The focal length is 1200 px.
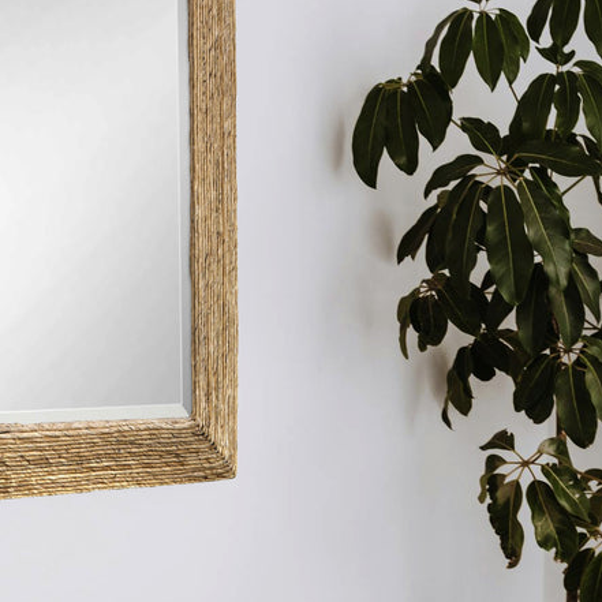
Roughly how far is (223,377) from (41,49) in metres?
0.75

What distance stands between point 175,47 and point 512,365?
0.98 metres

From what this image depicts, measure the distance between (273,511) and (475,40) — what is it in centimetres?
108

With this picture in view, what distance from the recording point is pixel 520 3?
10.3 ft

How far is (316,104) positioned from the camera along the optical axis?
2.73 metres

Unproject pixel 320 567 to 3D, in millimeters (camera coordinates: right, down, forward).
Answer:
(44, 611, 2715)

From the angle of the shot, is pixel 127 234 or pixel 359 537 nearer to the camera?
pixel 127 234

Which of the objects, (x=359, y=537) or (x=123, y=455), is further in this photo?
(x=359, y=537)

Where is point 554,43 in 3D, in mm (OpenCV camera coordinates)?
(525, -533, 2580)

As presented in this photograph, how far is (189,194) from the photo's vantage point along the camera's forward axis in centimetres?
246

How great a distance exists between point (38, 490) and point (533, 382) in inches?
41.3

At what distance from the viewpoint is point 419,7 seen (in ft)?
9.70

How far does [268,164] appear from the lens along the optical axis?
8.64ft

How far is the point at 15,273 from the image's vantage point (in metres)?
2.18

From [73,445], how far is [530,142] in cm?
111

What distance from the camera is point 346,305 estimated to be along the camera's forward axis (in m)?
2.79

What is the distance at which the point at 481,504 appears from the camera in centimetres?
301

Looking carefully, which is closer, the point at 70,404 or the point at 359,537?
the point at 70,404

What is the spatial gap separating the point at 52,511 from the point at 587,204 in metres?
1.67

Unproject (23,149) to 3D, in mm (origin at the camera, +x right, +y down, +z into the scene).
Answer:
(-512, -279, 2207)

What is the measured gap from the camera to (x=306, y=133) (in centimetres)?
271
